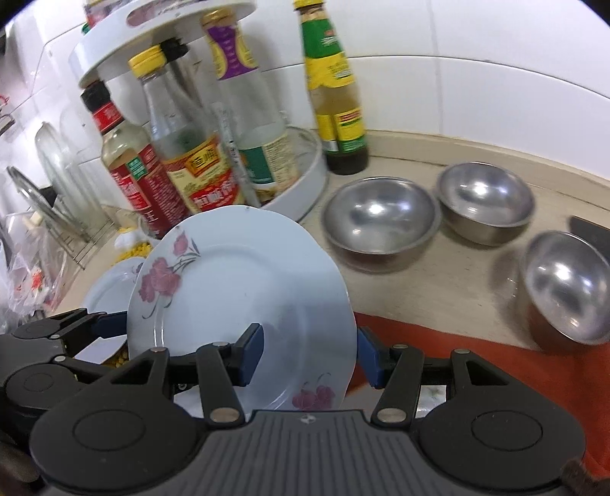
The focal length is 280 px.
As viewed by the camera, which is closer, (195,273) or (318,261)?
(318,261)

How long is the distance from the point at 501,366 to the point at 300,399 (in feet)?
0.53

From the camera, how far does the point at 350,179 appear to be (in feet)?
1.25

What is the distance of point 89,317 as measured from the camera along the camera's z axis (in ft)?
0.51

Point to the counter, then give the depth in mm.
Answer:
(450, 289), 233 mm

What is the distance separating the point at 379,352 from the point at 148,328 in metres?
0.14

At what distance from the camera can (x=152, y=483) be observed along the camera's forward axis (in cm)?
3.2

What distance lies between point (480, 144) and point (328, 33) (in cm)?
24.4

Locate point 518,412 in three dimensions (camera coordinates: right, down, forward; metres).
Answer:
(0.051, 0.036, 0.047)

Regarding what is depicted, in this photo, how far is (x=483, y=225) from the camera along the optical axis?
0.21m

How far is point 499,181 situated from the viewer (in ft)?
0.82

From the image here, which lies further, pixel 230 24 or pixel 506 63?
pixel 506 63

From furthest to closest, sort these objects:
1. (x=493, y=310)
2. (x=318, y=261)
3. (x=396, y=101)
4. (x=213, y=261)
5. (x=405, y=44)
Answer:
1. (x=396, y=101)
2. (x=405, y=44)
3. (x=493, y=310)
4. (x=213, y=261)
5. (x=318, y=261)

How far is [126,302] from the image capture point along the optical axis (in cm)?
30.8

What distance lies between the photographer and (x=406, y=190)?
0.870 feet

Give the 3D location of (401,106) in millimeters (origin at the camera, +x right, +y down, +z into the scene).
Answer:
(133, -222, 341)

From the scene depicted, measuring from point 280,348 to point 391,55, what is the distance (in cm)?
37.1

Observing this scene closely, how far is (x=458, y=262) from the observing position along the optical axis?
24.9cm
